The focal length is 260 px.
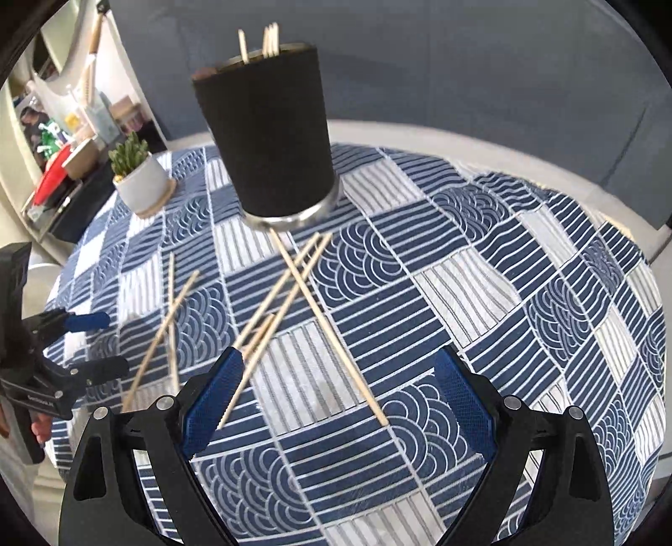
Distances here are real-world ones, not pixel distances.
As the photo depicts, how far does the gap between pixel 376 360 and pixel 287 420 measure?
3.04 inches

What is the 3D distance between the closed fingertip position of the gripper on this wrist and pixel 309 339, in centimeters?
6.6

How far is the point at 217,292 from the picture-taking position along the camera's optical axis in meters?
0.22

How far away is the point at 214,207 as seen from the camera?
0.29 metres

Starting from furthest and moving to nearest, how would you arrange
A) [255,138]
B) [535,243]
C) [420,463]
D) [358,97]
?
1. [358,97]
2. [535,243]
3. [255,138]
4. [420,463]

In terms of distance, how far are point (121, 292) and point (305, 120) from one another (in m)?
0.28

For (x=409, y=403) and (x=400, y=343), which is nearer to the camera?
(x=409, y=403)

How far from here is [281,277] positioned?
0.22m

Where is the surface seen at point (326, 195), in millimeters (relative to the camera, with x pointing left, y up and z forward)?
(9, 85, 252)

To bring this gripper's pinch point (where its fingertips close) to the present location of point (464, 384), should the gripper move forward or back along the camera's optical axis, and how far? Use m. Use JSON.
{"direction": "back", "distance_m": 0.050}

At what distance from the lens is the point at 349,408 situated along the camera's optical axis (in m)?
0.16

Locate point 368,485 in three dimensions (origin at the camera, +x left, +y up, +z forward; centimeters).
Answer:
(-2.3, -13.8, 13.1)

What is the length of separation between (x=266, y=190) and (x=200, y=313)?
127 mm

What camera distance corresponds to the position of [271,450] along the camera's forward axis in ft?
0.49

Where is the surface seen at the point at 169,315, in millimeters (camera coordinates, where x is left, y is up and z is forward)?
(160, -35, 213)

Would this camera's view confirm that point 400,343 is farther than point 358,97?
No

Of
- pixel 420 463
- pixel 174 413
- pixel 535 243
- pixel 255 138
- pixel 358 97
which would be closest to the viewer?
pixel 174 413

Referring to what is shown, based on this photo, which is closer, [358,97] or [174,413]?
[174,413]

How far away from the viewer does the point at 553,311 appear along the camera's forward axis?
0.565ft

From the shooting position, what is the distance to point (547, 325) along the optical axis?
16.7 centimetres

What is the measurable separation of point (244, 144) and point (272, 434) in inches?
8.61

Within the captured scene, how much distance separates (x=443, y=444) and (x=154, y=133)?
75.9 cm

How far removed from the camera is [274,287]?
0.700 feet

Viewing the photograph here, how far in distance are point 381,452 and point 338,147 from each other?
0.35m

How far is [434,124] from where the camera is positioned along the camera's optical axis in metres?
0.32

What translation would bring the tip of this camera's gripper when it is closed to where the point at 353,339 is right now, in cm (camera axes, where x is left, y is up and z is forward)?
(-1.2, -0.8, 5.8)

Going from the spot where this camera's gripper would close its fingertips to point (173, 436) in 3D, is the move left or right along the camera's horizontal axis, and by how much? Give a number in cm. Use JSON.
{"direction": "left", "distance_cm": 4.9}
